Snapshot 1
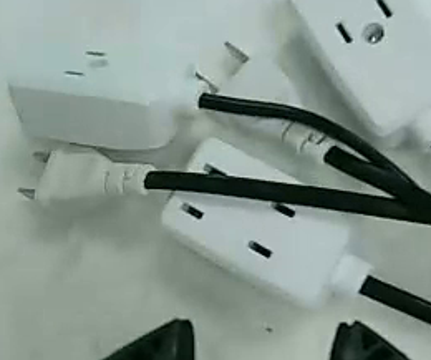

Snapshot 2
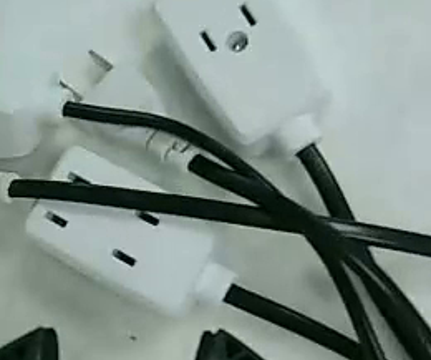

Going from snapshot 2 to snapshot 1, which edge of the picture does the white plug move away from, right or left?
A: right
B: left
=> B
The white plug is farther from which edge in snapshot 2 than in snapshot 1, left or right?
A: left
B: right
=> B
